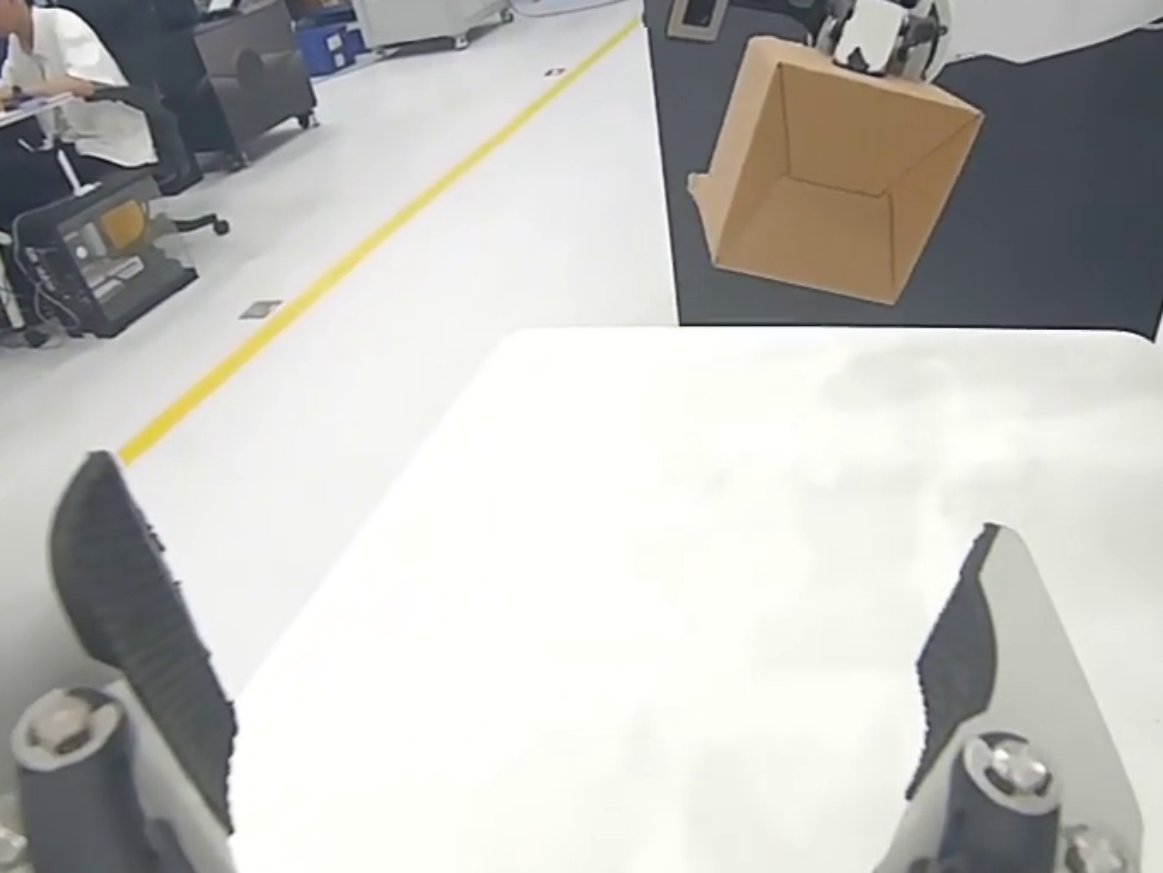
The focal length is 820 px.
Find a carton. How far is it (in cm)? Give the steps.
Location: (832, 164)
Edges: (781, 282), (867, 80)
Size in the image = sqrt((867 - 781)^2 + (282 - 80)^2) = 220 px
Real size ≈ 8.2 cm
Depth = focal length * real size / size in the image = 820 * 8.2 / 220 = 30.6 cm
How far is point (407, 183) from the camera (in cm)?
346.4
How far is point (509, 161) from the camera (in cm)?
345.5
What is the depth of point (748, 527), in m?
0.590
